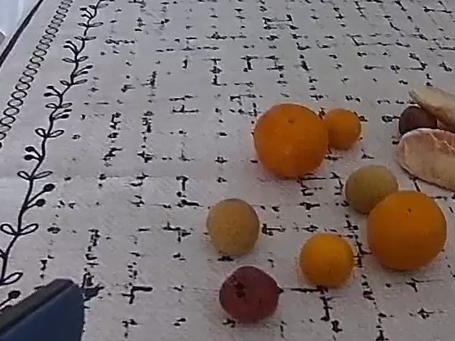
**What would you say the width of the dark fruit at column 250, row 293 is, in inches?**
1.0

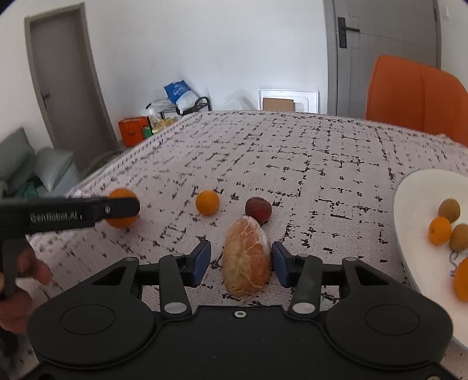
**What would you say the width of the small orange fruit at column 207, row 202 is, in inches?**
0.9

